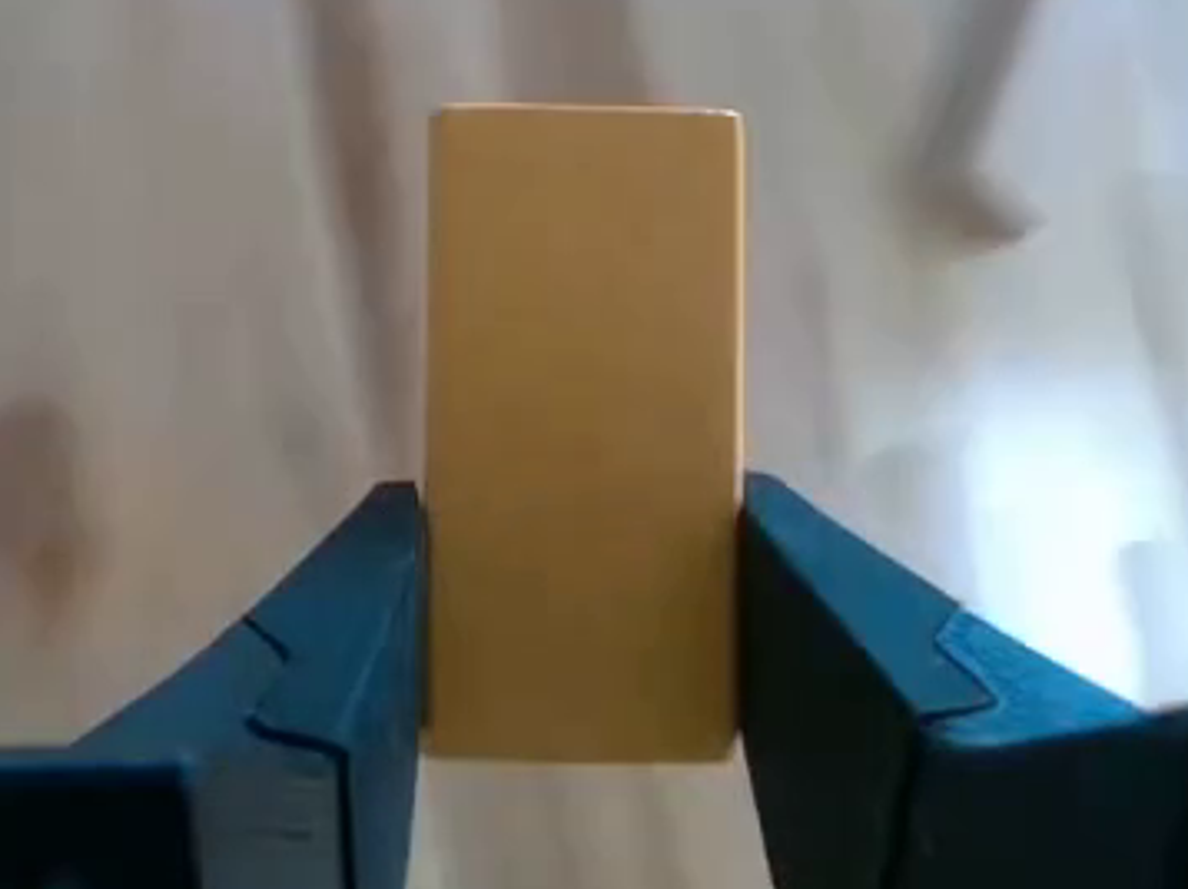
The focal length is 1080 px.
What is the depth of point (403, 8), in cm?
23.4
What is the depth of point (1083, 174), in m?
0.339
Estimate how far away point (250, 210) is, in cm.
21.1
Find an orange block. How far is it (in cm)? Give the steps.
Position in the image: (582, 376)
Opposite edges: (574, 765), (592, 109)
Apparent size = √((592 - 574)² + (765 - 109)²) = 656 px
Physical size ≈ 5.9 cm
Depth = focal length · physical size / apparent size = 1080 · 5.9 / 656 = 9.7 cm
